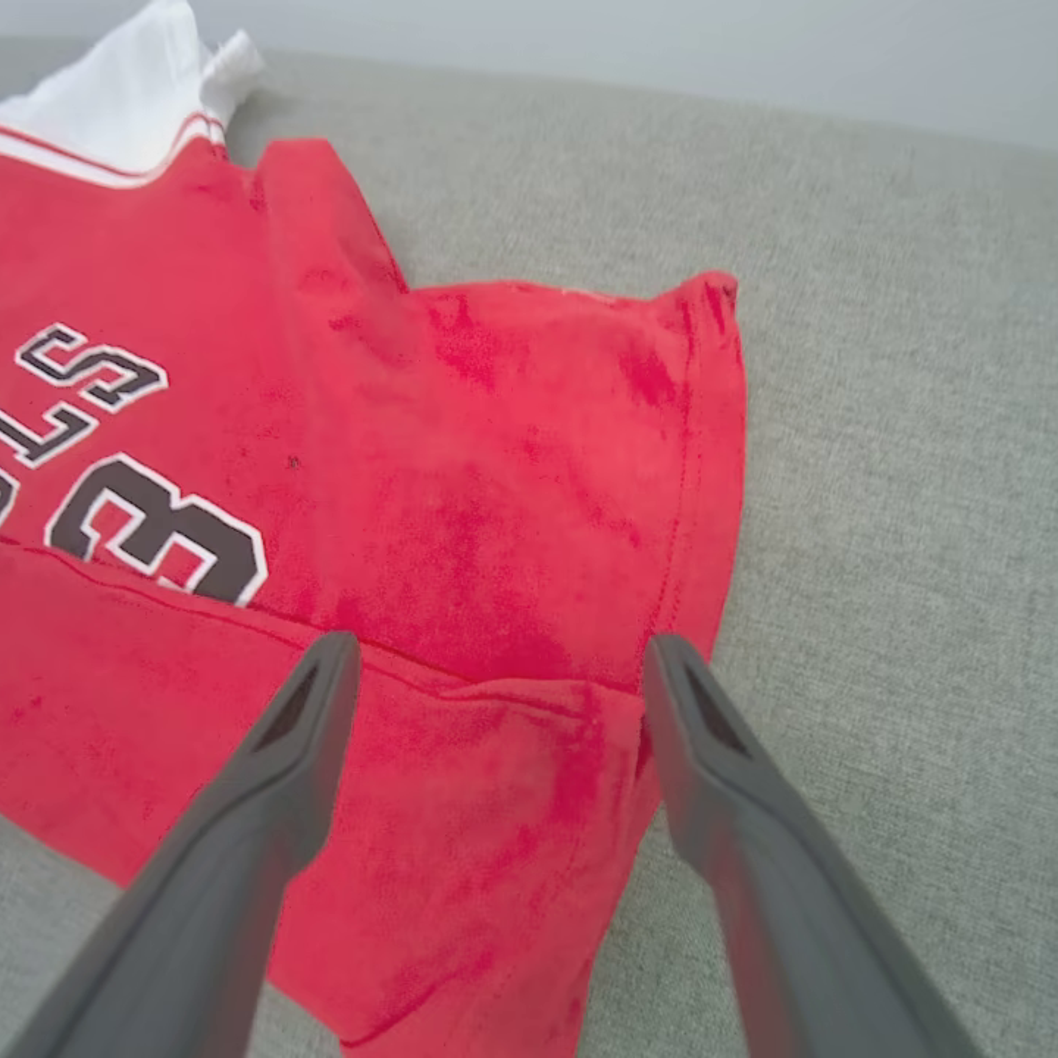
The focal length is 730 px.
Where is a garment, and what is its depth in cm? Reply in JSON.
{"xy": [130, 450], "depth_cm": 25.1}
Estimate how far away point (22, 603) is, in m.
0.22
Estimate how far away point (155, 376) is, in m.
0.26
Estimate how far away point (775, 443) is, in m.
0.23
